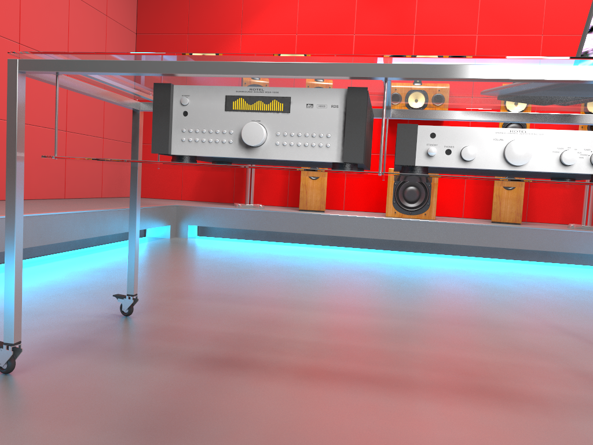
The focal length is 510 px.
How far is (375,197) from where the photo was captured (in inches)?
174

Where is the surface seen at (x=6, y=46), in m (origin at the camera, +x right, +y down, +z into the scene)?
(-1.79, -1.09, 3.18)

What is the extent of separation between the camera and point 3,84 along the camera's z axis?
3.17 meters

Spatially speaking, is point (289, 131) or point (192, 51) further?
point (192, 51)

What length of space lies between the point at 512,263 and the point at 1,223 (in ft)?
9.93

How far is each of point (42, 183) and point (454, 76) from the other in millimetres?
3377

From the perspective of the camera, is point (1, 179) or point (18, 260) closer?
point (18, 260)

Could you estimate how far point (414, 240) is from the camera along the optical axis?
3.61 meters

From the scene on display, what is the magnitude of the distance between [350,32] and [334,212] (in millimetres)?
1594

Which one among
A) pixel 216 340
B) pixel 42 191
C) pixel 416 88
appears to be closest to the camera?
pixel 416 88

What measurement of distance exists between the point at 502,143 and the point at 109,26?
4139mm

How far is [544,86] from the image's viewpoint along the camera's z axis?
3.56 ft

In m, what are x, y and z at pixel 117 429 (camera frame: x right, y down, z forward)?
(-0.32, 0.37, 0.91)

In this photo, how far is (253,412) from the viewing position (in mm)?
1003

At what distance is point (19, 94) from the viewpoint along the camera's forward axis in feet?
3.51

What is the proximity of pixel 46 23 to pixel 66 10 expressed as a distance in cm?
27

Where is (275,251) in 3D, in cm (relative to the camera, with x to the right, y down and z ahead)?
(-14, 19, 342)

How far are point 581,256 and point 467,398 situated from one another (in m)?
2.96

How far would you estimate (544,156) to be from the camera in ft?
3.04

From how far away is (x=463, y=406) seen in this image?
1.09 m

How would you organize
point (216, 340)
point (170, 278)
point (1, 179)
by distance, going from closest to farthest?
1. point (216, 340)
2. point (170, 278)
3. point (1, 179)

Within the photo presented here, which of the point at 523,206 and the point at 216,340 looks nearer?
the point at 216,340

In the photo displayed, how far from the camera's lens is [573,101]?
1234 mm
